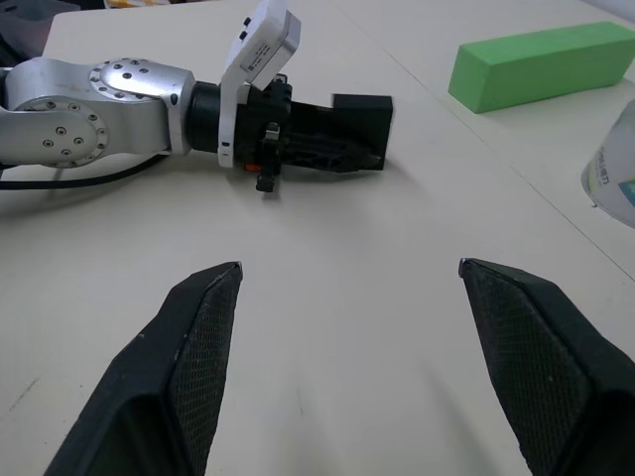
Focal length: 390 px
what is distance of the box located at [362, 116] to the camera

283 millimeters

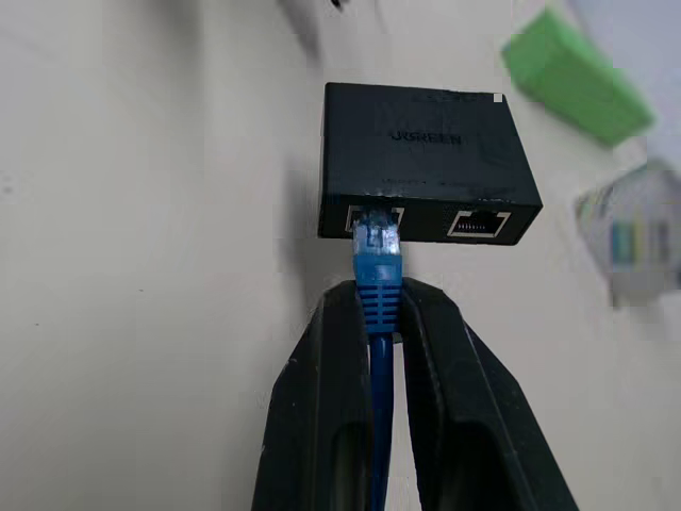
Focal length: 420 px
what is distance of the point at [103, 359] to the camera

100 millimeters

